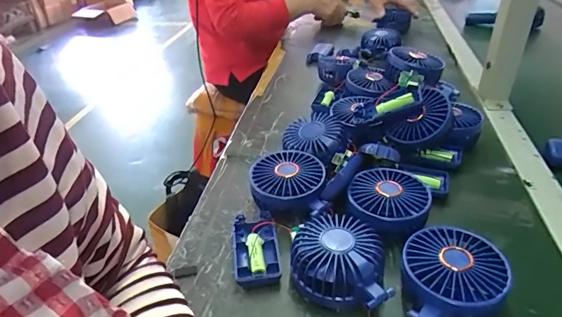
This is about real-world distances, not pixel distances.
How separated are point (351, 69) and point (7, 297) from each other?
1.924 ft

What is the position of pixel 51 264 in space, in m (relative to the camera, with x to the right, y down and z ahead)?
(-0.099, 0.046, 0.174)

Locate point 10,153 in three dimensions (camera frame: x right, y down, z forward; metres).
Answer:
(-0.122, -0.002, 0.181)

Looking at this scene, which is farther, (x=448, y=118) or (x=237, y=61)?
(x=237, y=61)

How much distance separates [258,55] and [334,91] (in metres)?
0.357

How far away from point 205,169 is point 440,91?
84.4cm

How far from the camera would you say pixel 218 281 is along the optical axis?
39.3cm

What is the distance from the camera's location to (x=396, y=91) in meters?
0.534

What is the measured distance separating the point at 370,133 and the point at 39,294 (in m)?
0.452

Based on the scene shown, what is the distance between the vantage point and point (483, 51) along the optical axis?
92.1 cm

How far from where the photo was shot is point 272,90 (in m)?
0.735

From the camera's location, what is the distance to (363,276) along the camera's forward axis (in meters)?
0.347

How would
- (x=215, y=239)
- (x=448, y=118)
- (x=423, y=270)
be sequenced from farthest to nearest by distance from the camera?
(x=448, y=118)
(x=215, y=239)
(x=423, y=270)

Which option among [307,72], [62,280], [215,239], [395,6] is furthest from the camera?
[395,6]

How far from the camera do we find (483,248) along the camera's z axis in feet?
1.169

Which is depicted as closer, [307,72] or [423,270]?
[423,270]

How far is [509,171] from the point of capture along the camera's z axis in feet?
1.671

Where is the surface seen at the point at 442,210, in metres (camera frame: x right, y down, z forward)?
(0.185, 0.059, 0.453)

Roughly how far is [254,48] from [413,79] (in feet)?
1.817

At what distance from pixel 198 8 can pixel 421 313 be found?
2.907 feet

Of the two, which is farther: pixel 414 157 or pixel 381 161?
pixel 414 157

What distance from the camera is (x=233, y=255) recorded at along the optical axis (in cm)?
41.0

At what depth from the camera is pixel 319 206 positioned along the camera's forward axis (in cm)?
44.2
